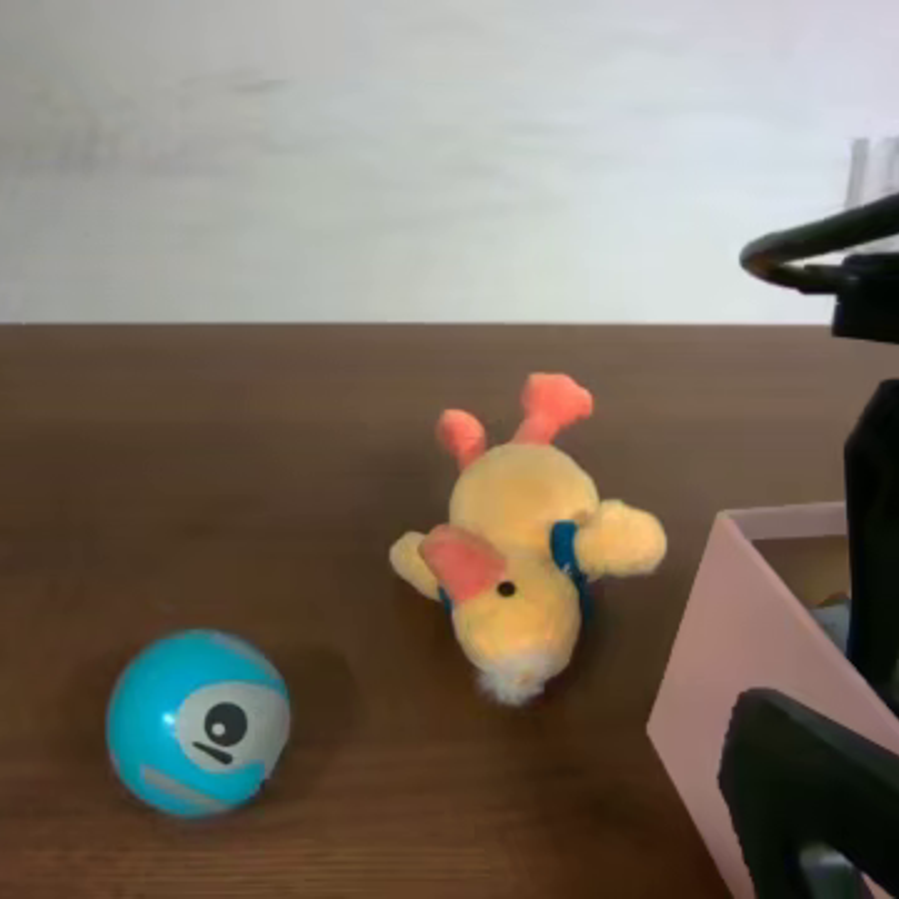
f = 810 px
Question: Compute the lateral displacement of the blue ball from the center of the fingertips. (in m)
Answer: 0.044 m left.

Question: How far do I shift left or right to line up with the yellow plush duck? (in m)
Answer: 0.062 m right.

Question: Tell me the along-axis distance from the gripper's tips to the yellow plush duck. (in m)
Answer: 0.192 m.

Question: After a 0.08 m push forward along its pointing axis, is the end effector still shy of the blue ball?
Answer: Yes.

